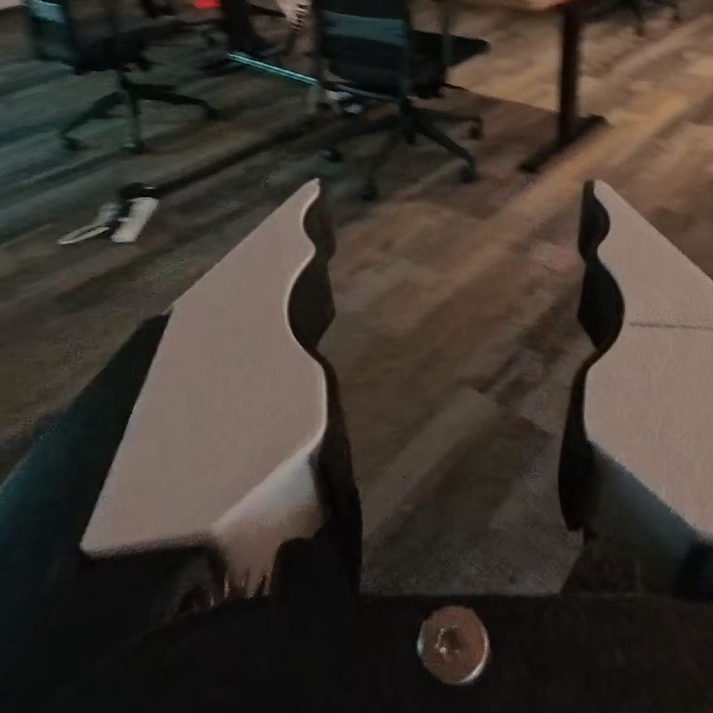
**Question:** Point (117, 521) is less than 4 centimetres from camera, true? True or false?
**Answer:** False

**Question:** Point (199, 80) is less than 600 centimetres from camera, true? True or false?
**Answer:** True

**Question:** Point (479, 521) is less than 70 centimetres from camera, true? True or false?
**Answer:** False

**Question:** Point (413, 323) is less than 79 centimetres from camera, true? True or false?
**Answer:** False

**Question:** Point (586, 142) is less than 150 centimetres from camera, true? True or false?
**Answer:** False

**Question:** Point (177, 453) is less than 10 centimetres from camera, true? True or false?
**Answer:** True

